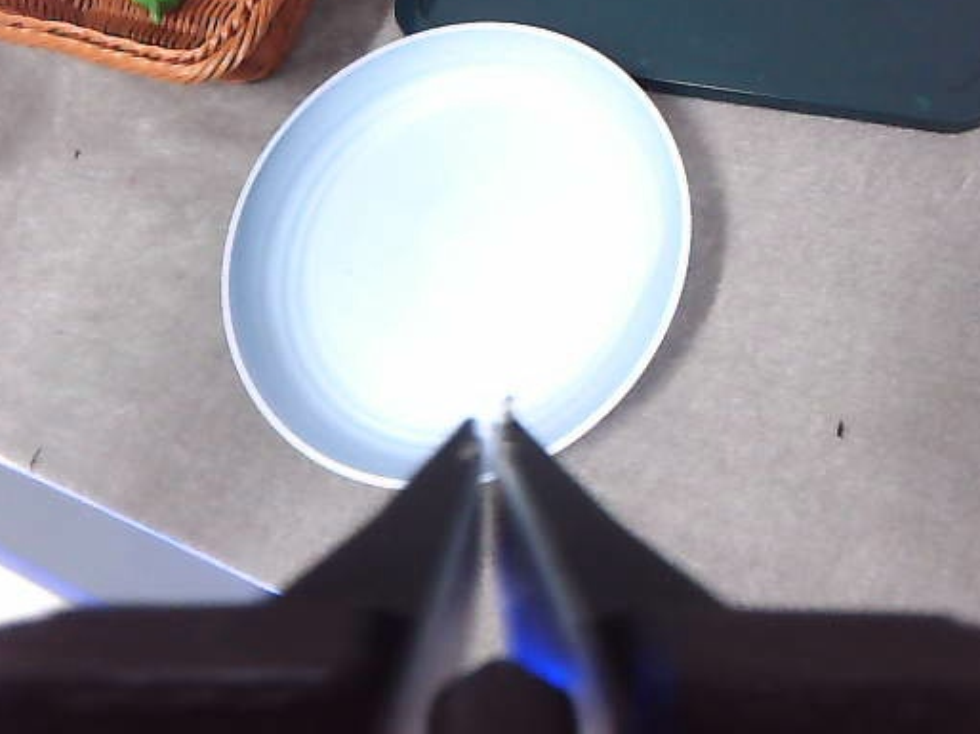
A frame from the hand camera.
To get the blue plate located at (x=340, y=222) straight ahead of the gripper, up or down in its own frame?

Down.

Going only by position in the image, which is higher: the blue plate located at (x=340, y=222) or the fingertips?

The blue plate located at (x=340, y=222).

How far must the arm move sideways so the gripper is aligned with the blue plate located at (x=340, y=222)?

Left 0.068 metres.

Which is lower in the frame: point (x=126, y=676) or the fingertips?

Point (x=126, y=676).

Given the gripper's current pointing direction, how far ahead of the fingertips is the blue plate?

0.267 metres.

